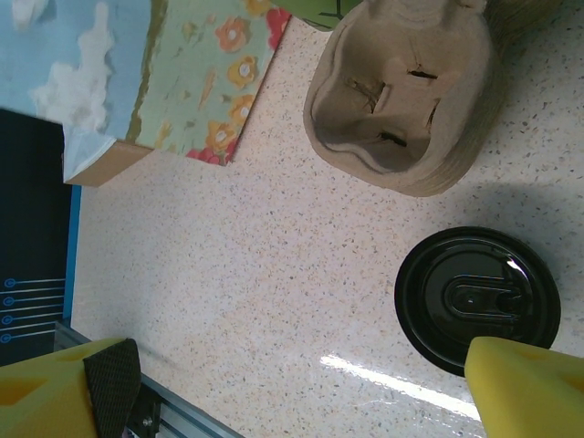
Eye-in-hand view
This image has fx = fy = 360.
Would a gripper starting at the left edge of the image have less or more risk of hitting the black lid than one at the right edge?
less
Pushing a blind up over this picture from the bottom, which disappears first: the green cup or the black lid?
the black lid
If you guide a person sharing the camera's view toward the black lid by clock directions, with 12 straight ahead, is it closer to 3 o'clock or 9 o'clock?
3 o'clock
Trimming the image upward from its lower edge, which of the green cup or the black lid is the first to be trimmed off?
the black lid
